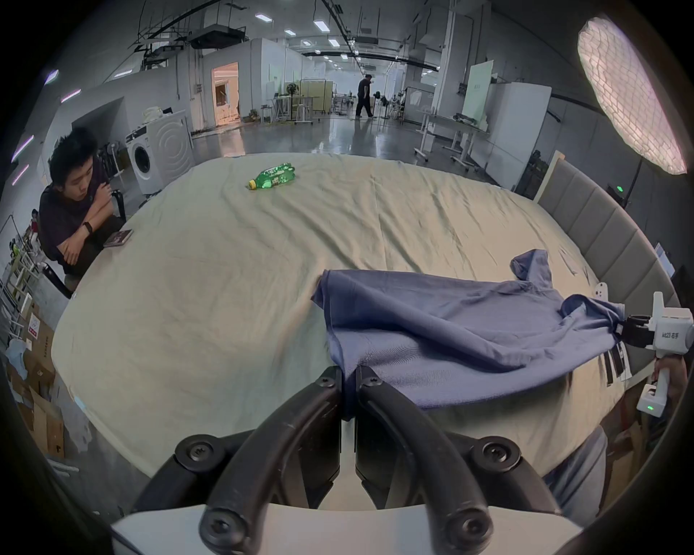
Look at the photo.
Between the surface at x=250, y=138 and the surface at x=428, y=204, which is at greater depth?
It would be the surface at x=250, y=138.
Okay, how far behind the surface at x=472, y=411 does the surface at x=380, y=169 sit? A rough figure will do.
0.52 m.
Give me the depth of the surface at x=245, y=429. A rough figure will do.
The surface at x=245, y=429 sits about 0.19 m away.
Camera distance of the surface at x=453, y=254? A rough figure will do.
It's roughly 0.43 m from the lens.
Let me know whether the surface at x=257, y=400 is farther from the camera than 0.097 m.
yes
